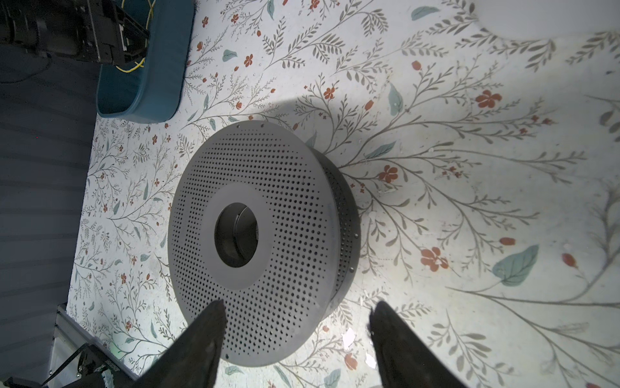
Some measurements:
1. gripper pushed 18 cm where it points... still short of the perforated spool seen at (x=285, y=201)?
[a] Yes
[b] No
b
2. For alignment with the perforated spool seen at (x=285, y=201), what lateral step should the arm take?
left by 0.9 cm
